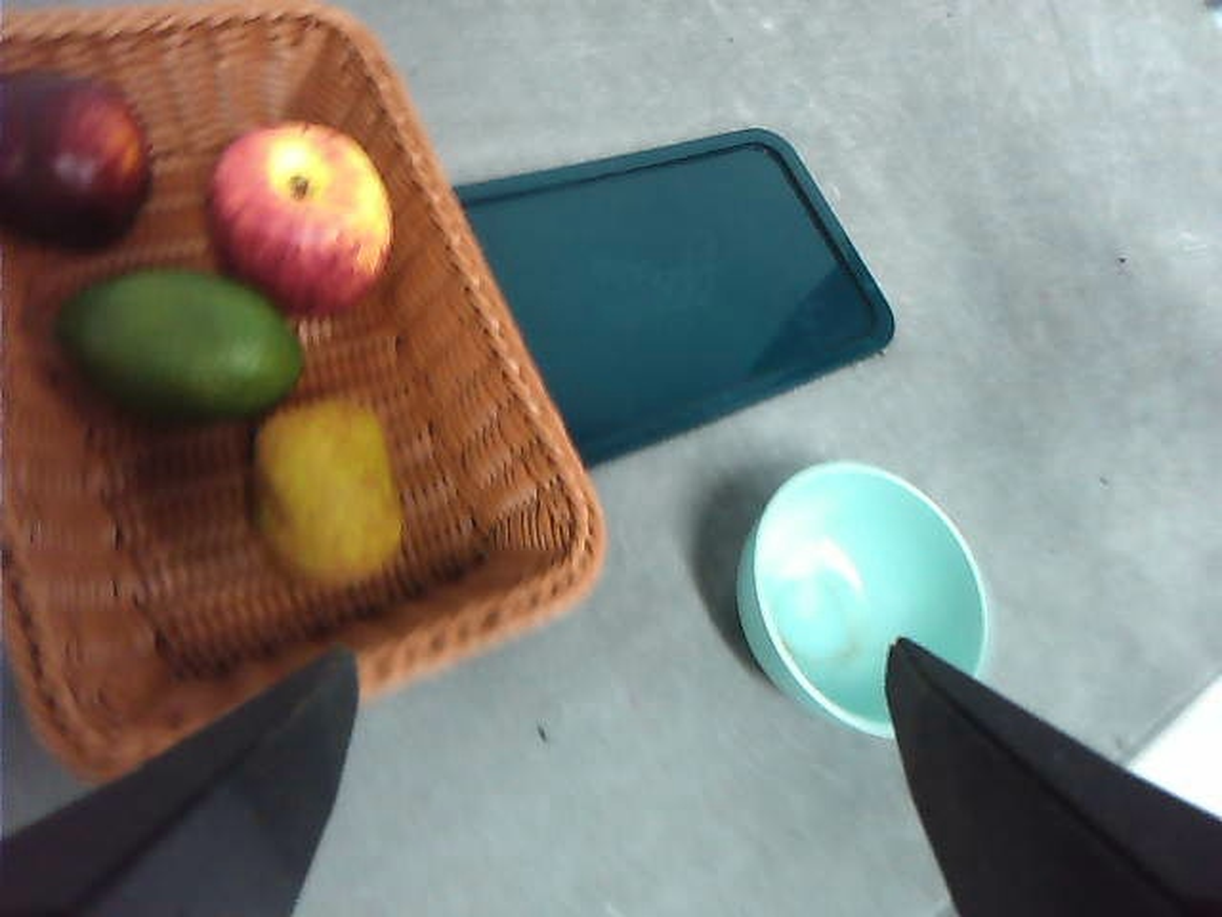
To grasp the red-and-yellow apple, the gripper must open about 6.8cm.
The actual distance between the green fruit seen at 178,346 and the dark red fruit seen at 67,155 is close to 8.5cm.
For the green fruit seen at 178,346, the width is 5.5cm.
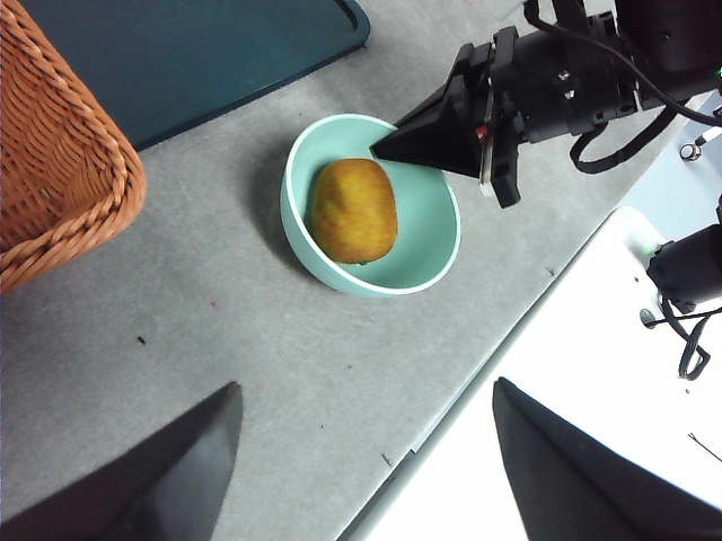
To grasp the brownish-orange fruit, the gripper must open about 5.6cm.
The actual distance between the brownish-orange fruit seen at 354,212 and the flat dark teal tray seen at 179,55 is close to 16.6cm.
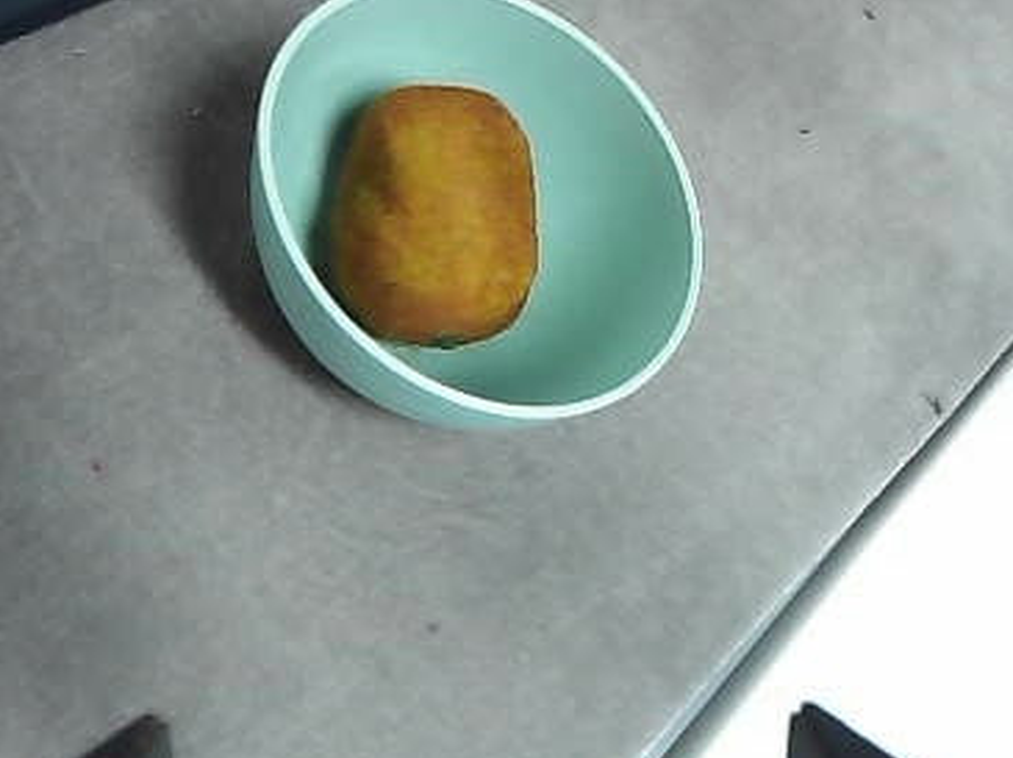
To grasp the golden fruit, the gripper must open about 5.4cm.
